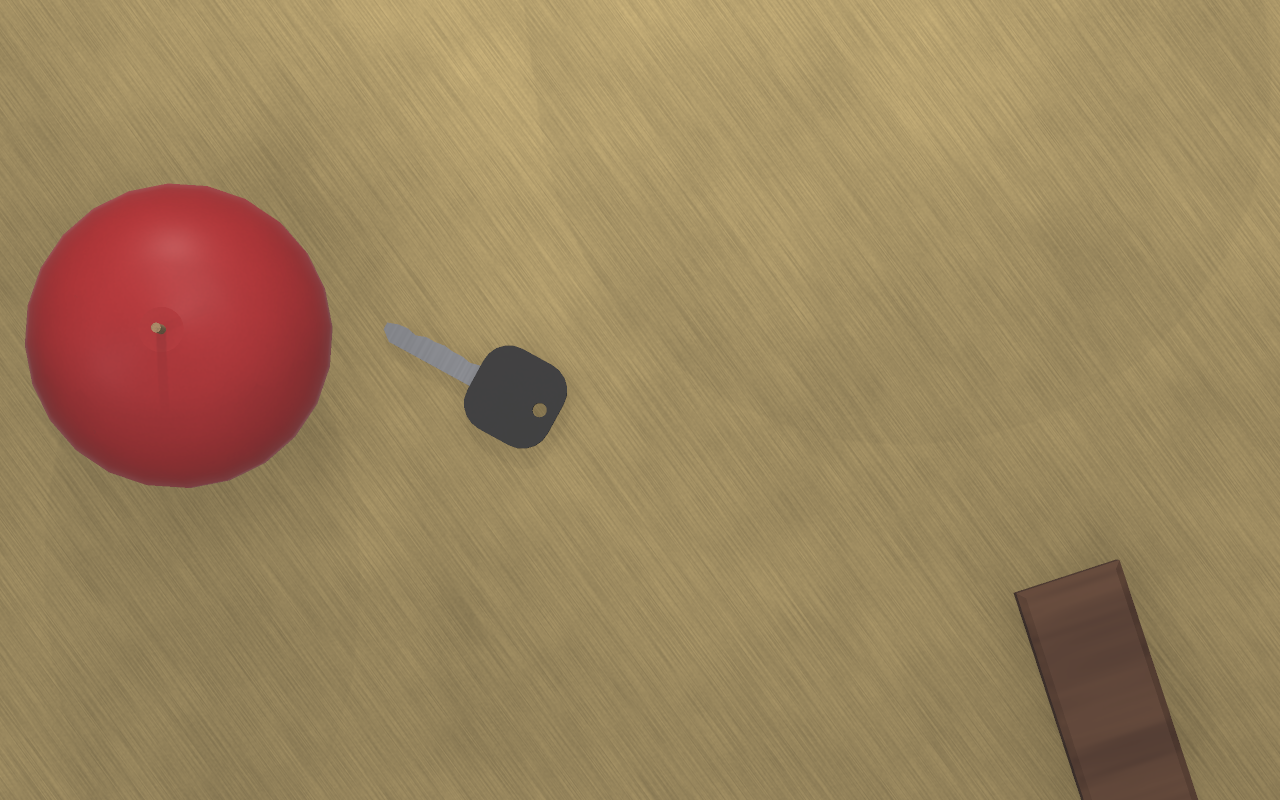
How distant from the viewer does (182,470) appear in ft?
3.203

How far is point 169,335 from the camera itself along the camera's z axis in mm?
958

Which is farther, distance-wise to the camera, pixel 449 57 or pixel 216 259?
pixel 449 57

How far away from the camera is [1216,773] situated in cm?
102.9

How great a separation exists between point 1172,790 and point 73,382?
0.319 meters

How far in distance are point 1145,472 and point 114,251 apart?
0.292m

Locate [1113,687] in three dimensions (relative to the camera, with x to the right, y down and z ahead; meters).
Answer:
(0.130, 0.079, 1.018)

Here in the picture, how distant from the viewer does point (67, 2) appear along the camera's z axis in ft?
3.399

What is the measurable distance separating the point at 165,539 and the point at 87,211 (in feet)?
0.309

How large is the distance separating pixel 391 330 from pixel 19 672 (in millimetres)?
141

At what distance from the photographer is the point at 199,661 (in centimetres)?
103.1

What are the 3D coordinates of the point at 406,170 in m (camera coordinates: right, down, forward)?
(-0.065, -0.064, 1.035)

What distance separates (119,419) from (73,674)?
0.100 metres

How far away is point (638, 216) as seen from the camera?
3.392ft

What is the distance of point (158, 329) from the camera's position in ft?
3.109

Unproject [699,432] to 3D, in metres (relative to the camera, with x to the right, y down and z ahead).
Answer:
(0.017, 0.009, 1.032)

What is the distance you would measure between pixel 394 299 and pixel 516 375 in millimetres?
41

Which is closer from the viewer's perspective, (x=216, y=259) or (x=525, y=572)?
(x=216, y=259)

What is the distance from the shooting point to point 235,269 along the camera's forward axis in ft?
3.164

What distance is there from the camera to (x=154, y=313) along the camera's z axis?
95.8 centimetres
